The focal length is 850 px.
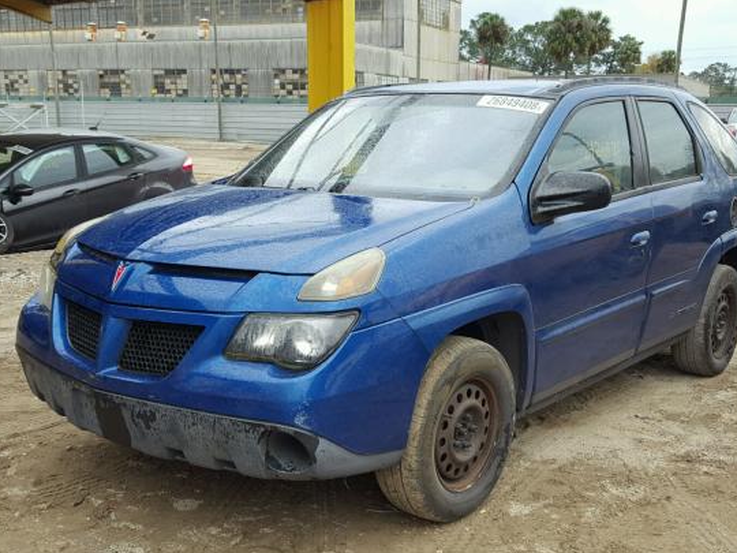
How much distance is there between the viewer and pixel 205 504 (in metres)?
3.53

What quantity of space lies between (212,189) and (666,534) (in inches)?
99.9

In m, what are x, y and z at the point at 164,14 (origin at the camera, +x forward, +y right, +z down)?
(50.62, -12.10, -15.55)

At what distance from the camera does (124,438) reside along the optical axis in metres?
3.07

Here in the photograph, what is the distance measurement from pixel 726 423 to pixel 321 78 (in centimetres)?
714

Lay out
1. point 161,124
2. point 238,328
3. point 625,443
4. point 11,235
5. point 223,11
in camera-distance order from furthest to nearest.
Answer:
point 223,11
point 161,124
point 11,235
point 625,443
point 238,328

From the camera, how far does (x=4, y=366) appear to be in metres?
5.48

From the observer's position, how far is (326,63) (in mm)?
10362

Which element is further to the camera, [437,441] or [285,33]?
[285,33]

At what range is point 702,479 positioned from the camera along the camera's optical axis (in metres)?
3.86

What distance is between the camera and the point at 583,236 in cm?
383

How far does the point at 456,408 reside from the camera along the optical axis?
10.7ft

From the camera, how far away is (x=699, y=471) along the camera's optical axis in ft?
13.0

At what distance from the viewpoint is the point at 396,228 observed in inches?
125

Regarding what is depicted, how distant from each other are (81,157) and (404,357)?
780cm

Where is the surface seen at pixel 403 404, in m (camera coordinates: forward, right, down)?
(2.99, 0.12, 0.45)

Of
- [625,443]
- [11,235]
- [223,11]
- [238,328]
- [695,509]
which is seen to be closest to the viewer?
[238,328]

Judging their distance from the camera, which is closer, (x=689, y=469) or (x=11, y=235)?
(x=689, y=469)

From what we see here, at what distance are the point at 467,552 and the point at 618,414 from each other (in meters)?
1.88

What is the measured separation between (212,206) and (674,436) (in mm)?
2654

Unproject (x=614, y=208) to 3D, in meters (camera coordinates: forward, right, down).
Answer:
(4.09, 1.19, -0.33)

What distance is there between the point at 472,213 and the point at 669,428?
2.00 m

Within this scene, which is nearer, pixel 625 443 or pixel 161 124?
pixel 625 443
